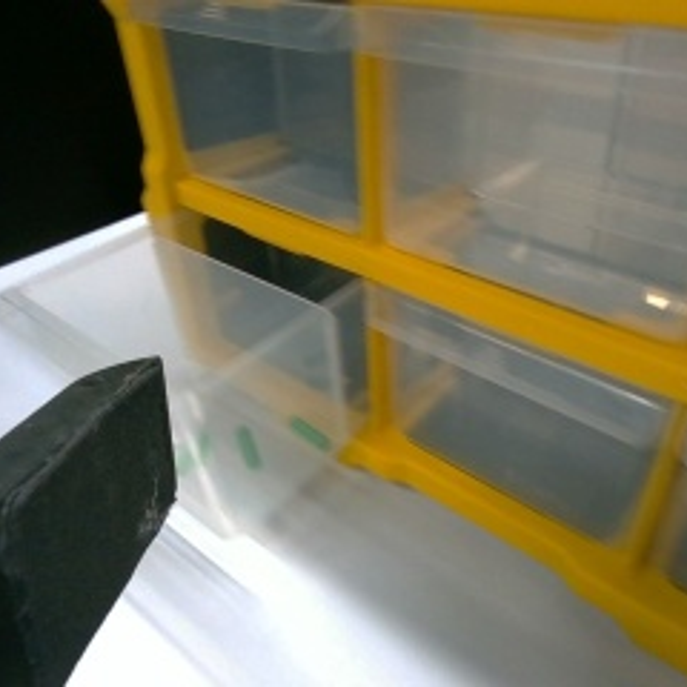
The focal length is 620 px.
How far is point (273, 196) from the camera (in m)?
0.265
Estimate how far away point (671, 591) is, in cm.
22.1
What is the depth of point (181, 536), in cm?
27.5
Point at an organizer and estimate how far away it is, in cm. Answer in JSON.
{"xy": [628, 193], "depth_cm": 17.1}
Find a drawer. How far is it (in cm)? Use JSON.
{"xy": [519, 416], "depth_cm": 23.4}
